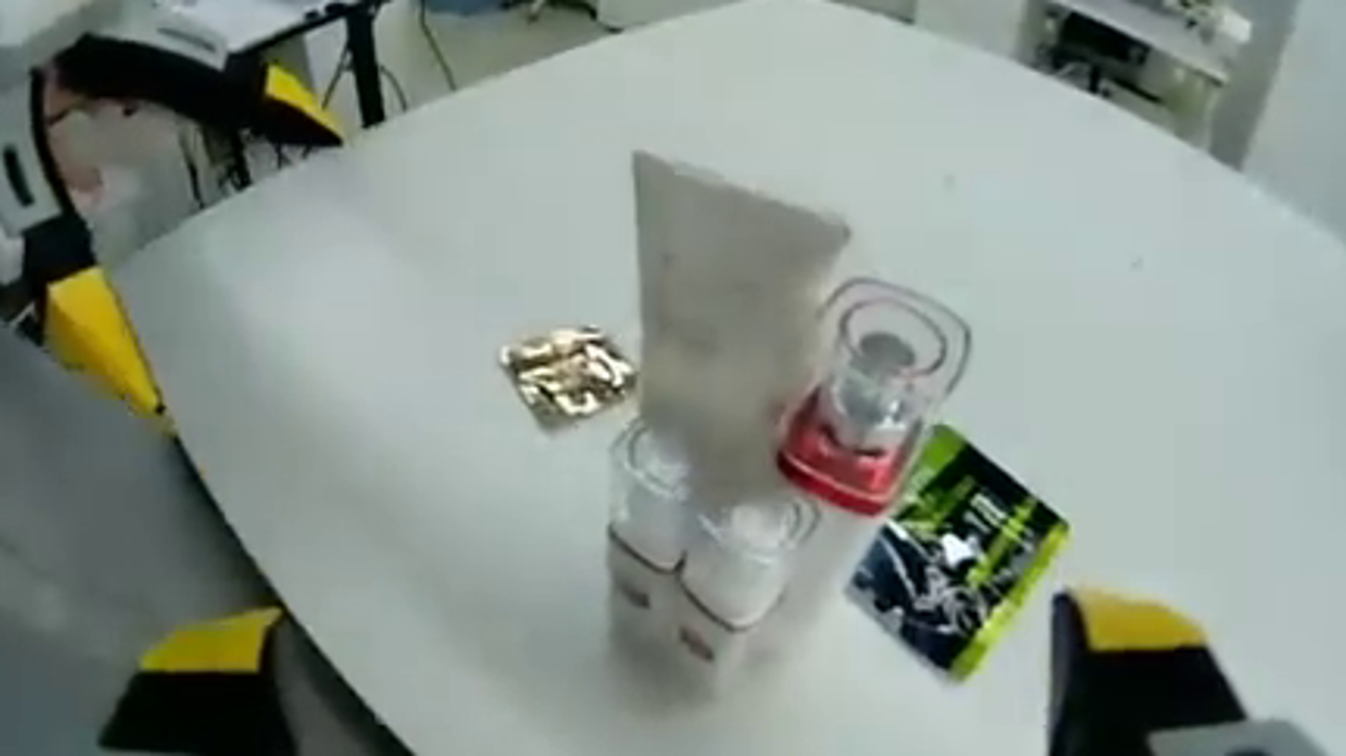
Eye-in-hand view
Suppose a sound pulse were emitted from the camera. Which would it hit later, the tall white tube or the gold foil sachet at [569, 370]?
the gold foil sachet
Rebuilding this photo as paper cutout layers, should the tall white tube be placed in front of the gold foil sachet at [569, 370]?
yes
